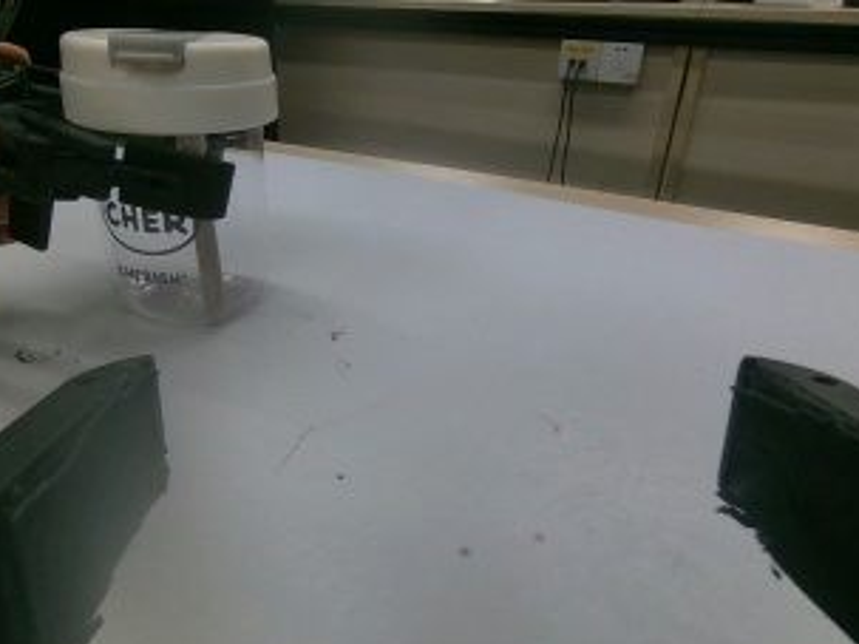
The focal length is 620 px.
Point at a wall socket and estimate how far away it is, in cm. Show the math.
Location: (610, 60)
Opposite edges: (560, 59), (639, 64)
Size in pixels = sqrt((639 - 560)**2 + (64 - 59)**2) = 79 px
Real size ~ 16.5 cm
Distance = focal length * real size / size in pixels = 620 * 16.5 / 79 = 129.5 cm
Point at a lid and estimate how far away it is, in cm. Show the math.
Location: (151, 80)
Opposite edges: (60, 82), (273, 82)
Size in pixels = 273 - 60 = 213 px
Real size ~ 7.7 cm
Distance = focal length * real size / size in pixels = 620 * 7.7 / 213 = 22.4 cm
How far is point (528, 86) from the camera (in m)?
1.41
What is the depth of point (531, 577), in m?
0.16
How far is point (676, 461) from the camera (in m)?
0.20
